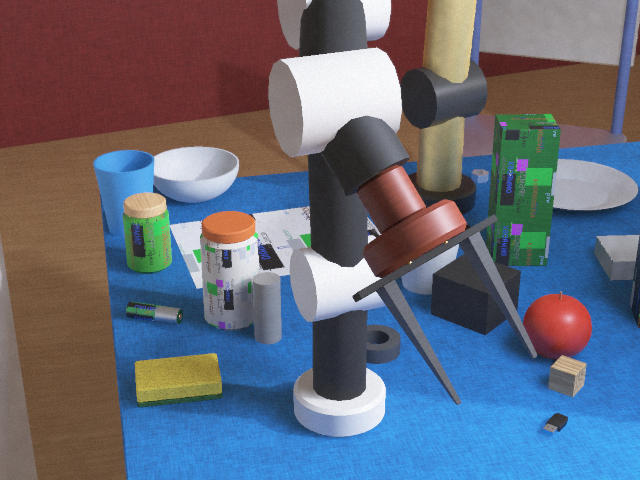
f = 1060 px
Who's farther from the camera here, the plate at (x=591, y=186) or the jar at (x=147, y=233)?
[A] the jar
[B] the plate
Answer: [B]
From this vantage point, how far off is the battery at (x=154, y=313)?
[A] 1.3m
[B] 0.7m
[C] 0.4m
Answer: [A]
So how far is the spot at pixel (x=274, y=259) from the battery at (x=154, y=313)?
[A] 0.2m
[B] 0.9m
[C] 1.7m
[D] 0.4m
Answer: [A]
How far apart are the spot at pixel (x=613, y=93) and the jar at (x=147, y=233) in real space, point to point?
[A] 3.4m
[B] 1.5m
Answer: [A]
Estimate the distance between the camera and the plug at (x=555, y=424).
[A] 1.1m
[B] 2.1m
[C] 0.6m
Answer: [A]
